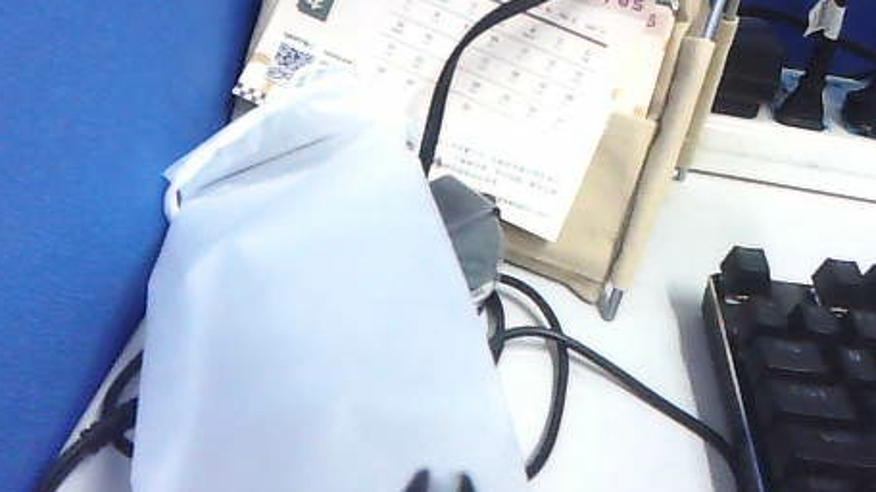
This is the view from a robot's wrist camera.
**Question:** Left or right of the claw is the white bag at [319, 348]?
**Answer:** left

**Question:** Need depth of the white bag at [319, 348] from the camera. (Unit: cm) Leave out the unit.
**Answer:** 24

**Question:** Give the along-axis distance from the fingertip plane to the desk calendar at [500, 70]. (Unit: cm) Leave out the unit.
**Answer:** 27

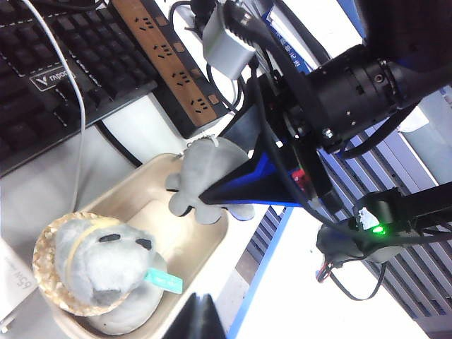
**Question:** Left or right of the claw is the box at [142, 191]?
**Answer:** left

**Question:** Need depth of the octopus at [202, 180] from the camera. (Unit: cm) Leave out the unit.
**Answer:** 25

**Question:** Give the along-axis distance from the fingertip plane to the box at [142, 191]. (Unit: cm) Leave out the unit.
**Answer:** 22

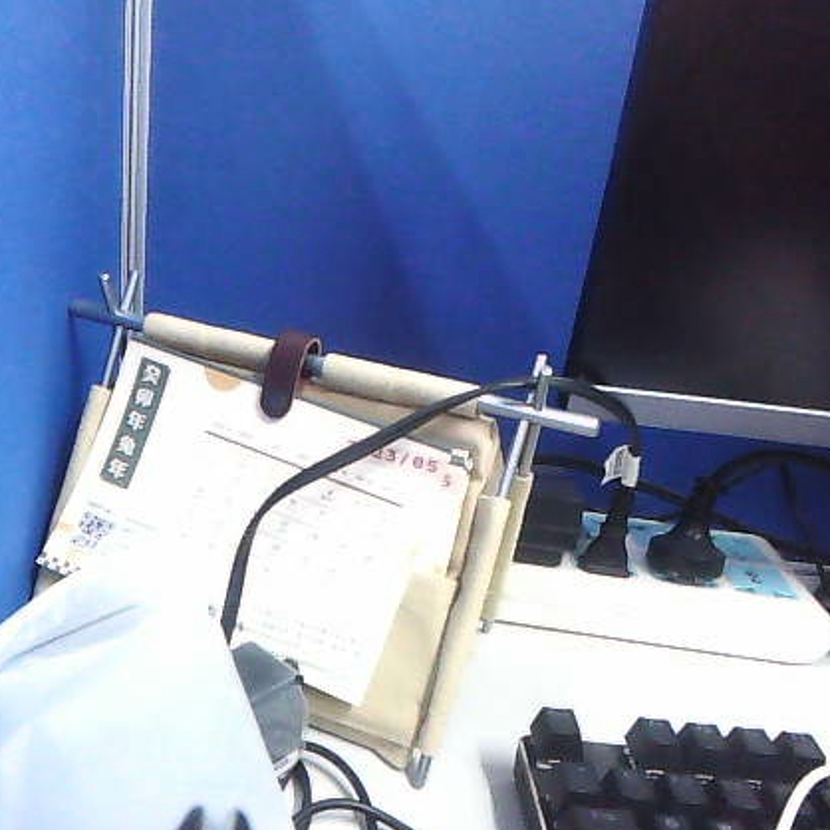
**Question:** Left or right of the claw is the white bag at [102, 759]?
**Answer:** left

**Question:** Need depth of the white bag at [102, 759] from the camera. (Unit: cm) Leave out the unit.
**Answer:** 28

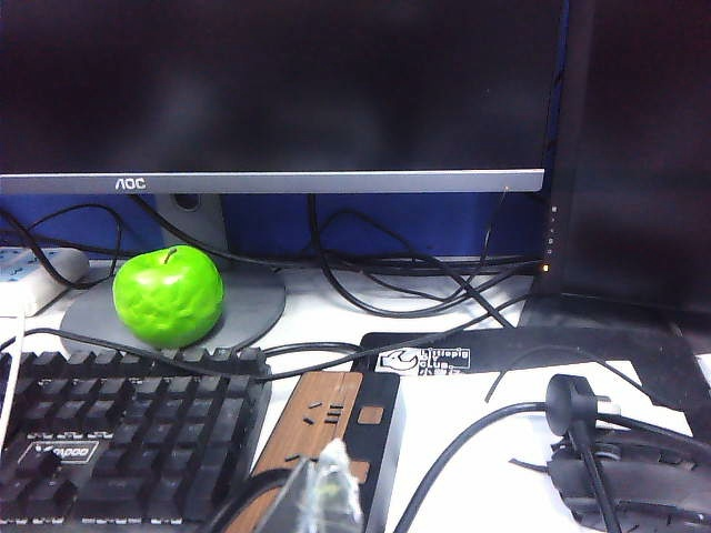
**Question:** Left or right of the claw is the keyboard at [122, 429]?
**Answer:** left

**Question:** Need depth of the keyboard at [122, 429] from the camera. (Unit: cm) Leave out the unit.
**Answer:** 29

